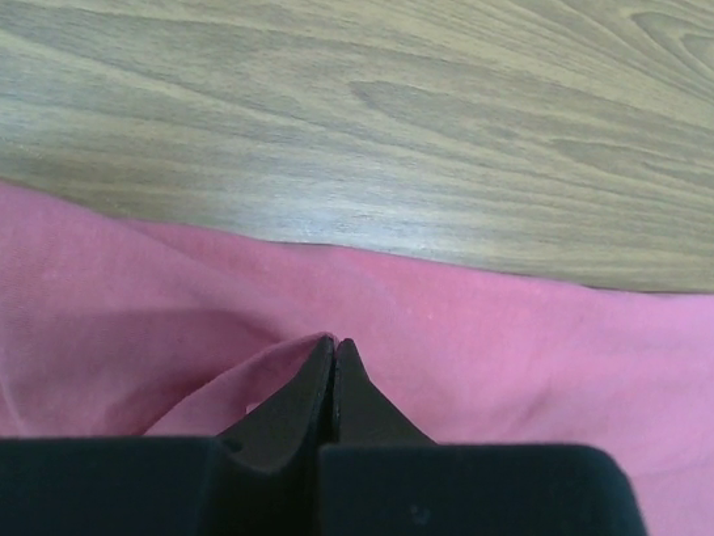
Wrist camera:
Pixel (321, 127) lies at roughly 19.9 cm from the camera.
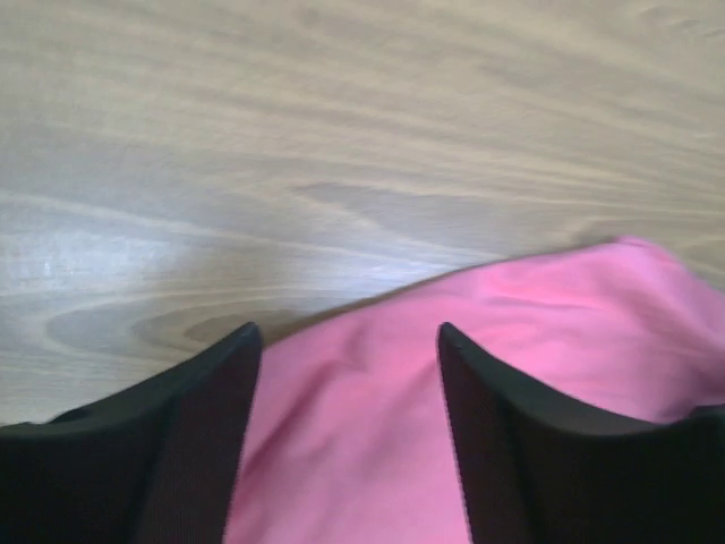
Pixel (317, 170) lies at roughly 23.4 cm from the camera.
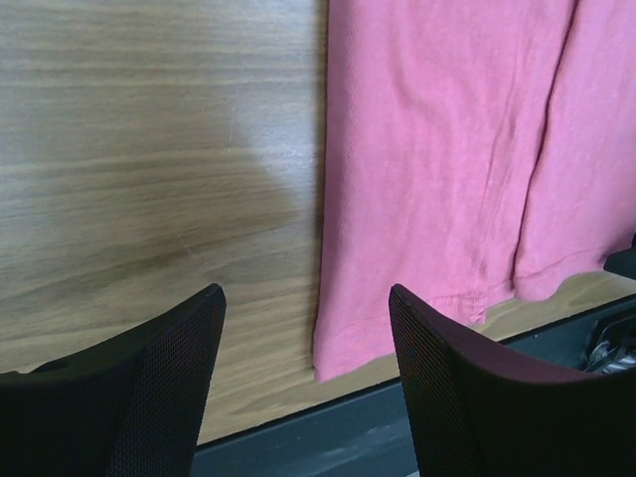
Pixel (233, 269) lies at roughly 17.7 cm from the camera.
